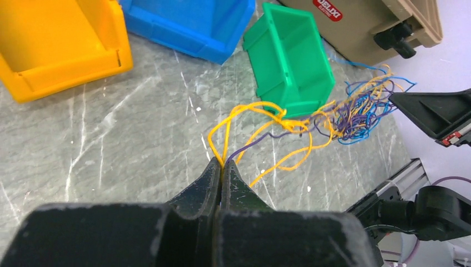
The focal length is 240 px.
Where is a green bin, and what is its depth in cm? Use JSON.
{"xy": [277, 58], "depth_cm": 36.6}
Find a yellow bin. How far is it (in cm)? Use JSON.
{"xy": [64, 41], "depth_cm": 28.3}
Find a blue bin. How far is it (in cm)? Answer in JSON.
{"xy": [193, 31], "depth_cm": 31.9}
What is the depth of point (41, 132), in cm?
25.2
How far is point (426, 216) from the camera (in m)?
0.411
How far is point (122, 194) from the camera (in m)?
0.278
